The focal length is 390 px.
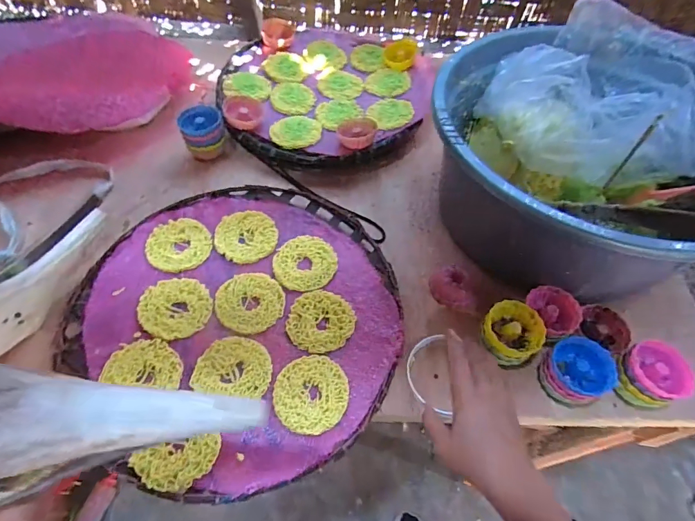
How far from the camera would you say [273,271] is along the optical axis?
1.628 ft

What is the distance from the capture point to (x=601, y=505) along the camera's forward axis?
3.777 feet

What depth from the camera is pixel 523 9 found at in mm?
888

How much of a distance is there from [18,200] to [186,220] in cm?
23.3

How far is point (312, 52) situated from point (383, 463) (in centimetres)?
110.9

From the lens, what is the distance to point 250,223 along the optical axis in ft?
1.74

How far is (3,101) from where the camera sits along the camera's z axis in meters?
0.52

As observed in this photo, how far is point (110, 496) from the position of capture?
3.655 feet

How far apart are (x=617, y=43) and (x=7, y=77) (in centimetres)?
88.5

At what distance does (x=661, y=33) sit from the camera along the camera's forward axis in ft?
1.79

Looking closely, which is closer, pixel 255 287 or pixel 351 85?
pixel 255 287

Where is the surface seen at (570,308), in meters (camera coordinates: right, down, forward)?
(0.263, 0.057, 0.457)

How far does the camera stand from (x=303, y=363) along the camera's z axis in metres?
0.43

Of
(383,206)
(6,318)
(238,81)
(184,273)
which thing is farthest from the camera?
(238,81)

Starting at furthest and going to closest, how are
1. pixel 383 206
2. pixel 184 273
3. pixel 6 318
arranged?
pixel 383 206, pixel 184 273, pixel 6 318

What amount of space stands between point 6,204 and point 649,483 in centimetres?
166.2

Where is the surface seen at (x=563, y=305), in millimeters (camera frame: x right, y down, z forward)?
(256, 53, 460)

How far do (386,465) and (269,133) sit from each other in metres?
1.02

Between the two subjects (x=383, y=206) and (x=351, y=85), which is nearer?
(x=383, y=206)

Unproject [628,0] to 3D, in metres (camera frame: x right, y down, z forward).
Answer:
(0.629, -0.583, 0.867)

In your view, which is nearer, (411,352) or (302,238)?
(411,352)

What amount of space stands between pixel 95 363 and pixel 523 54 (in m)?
0.67

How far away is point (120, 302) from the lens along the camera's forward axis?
18.17 inches
